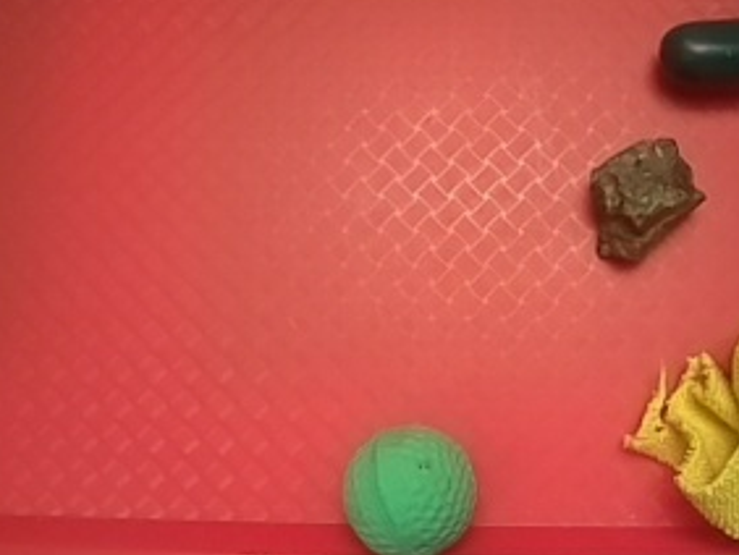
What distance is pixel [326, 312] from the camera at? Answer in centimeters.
around 29.7 centimeters
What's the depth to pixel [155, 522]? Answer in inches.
around 11.6 inches
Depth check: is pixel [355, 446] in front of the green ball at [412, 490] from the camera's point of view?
no
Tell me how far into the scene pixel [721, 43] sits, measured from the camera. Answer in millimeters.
around 275 millimeters
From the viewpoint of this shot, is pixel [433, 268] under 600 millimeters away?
yes
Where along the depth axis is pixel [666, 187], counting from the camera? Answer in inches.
around 10.5 inches
